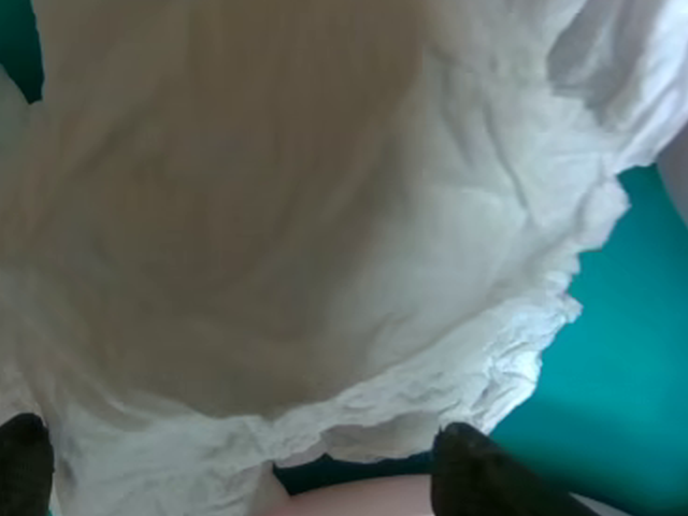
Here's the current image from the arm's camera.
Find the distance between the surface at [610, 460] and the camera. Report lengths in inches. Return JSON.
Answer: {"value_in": 6.3}
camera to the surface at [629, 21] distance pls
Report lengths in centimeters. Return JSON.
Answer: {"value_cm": 6.5}
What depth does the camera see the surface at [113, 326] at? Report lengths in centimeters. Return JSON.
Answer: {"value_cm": 7.9}
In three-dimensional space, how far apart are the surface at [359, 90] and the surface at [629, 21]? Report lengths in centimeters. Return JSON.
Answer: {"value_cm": 2.7}
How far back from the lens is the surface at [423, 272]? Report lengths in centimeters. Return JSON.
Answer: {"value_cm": 7.6}
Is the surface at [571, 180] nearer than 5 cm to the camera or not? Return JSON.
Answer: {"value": false}
